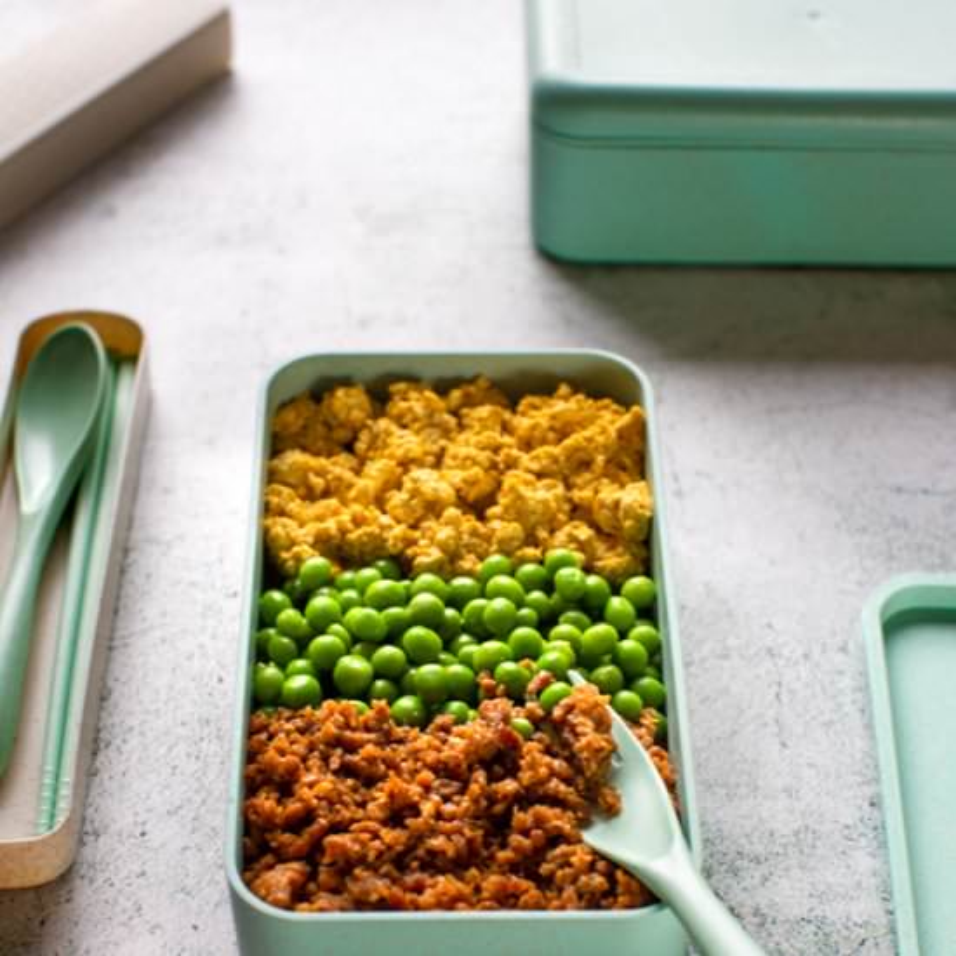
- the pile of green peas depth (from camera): 59.9 cm
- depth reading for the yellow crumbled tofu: 62.1 cm
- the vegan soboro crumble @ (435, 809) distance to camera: 54.8 cm
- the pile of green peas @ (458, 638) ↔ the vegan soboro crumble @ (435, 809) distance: 6.2 cm
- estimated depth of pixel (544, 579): 60.8 cm
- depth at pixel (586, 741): 55.2 cm
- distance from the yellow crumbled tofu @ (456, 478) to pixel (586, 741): 9.5 cm
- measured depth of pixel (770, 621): 64.2 cm
